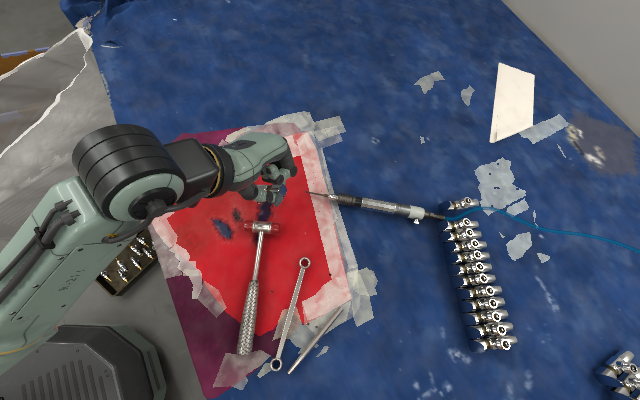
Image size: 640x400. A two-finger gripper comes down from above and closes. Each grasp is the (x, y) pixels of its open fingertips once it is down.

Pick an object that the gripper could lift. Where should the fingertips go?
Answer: [[244, 282], [265, 281]]

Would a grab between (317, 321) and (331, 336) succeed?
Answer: Yes

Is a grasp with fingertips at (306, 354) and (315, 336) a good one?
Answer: No

